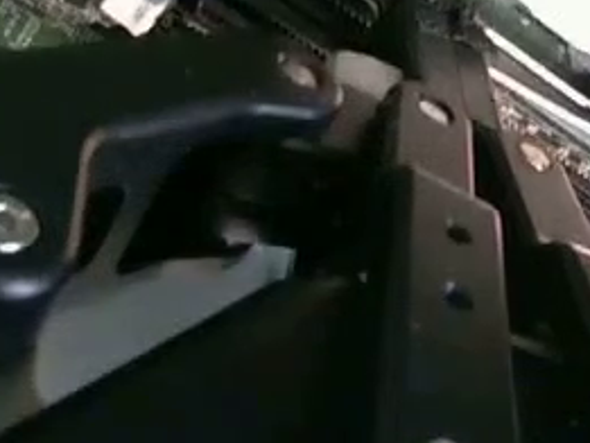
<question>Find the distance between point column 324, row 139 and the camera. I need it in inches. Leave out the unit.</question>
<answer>4.4</answer>
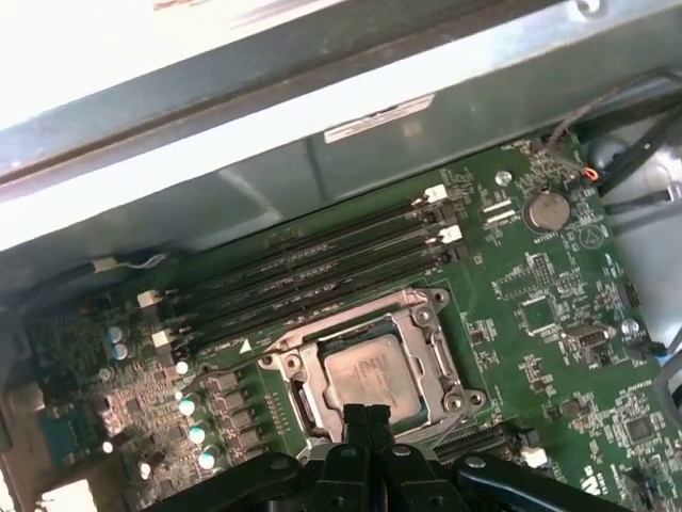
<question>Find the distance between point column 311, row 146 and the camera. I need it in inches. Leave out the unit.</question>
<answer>4.5</answer>
